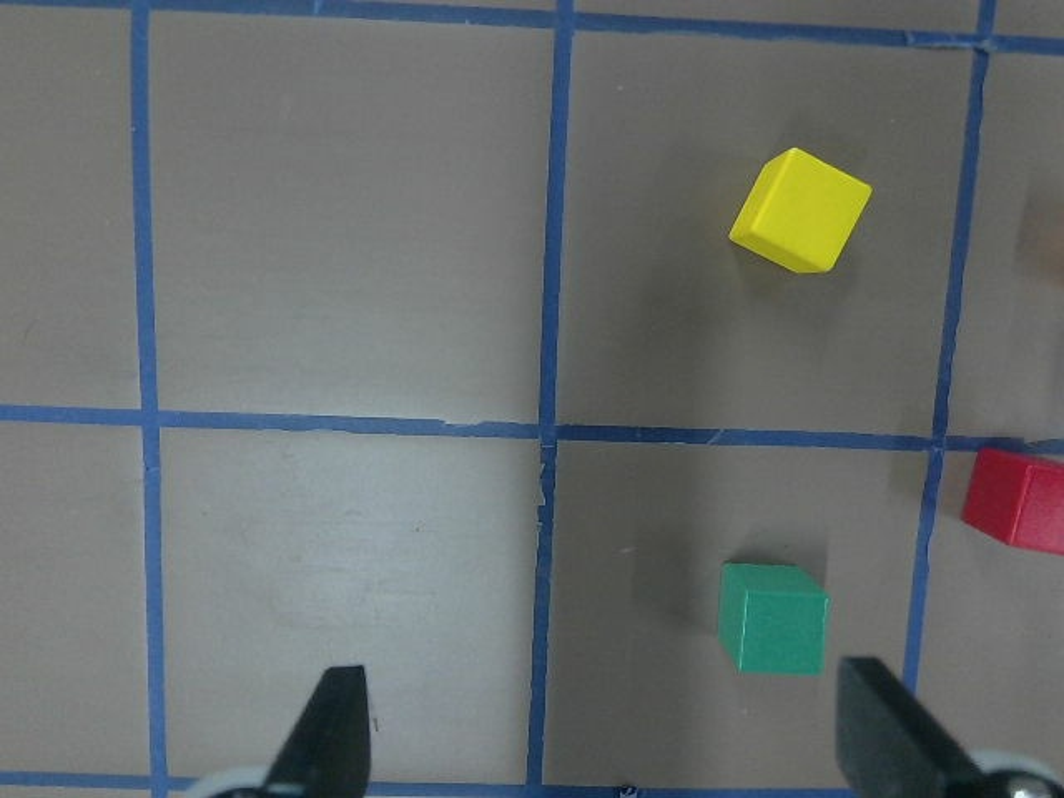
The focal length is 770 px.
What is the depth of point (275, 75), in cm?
44.0
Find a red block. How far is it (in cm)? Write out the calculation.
Pixel: (1014, 506)
Edge pixels: (1011, 543), (1027, 455)
Size in the image = √((1027 − 1011)² + (543 − 455)²) = 89 px
True size ≈ 5.1 cm
Distance from the camera = focal length × true size / size in the image = 770 × 5.1 / 89 = 44.1 cm
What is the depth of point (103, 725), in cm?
49.0
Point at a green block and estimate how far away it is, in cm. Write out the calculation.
Pixel: (773, 607)
Edge pixels: (718, 617), (826, 621)
Size in the image = √((826 − 718)² + (621 − 617)²) = 108 px
True size ≈ 6.4 cm
Distance from the camera = focal length × true size / size in the image = 770 × 6.4 / 108 = 45.6 cm
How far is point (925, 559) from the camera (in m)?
0.490
